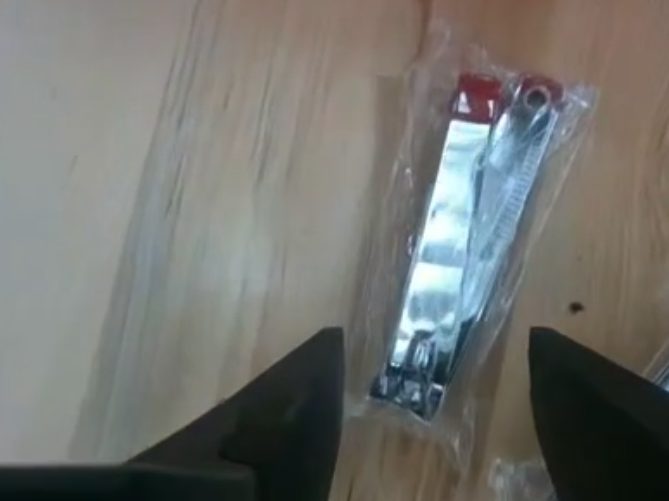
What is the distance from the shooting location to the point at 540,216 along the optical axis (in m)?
0.122

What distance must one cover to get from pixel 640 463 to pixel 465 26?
0.101 metres

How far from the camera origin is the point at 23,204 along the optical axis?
0.444 ft

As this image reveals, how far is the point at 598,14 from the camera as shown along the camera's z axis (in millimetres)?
125

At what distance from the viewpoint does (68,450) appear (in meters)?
0.129

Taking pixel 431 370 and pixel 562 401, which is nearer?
pixel 562 401

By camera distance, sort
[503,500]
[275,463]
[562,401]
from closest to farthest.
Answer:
1. [275,463]
2. [562,401]
3. [503,500]

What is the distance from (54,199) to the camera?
0.135 meters

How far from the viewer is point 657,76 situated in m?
0.122

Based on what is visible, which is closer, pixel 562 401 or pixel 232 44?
pixel 562 401

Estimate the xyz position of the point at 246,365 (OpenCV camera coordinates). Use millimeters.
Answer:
(-19, 25, 127)

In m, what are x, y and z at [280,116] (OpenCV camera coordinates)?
(-0.012, -0.031, 0.131)

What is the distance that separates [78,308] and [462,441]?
91 mm

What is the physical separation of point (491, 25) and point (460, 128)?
26mm

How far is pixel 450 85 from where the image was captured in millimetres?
127

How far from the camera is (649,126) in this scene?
12.1cm

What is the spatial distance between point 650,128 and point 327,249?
0.259ft

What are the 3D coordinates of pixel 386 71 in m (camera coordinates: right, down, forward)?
(0.012, -0.041, 0.129)

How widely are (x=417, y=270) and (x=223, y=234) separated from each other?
0.044m

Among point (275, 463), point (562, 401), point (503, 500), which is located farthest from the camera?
point (503, 500)

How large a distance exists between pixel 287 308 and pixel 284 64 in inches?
2.21

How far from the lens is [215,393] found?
0.416 ft

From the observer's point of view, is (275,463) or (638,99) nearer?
(275,463)
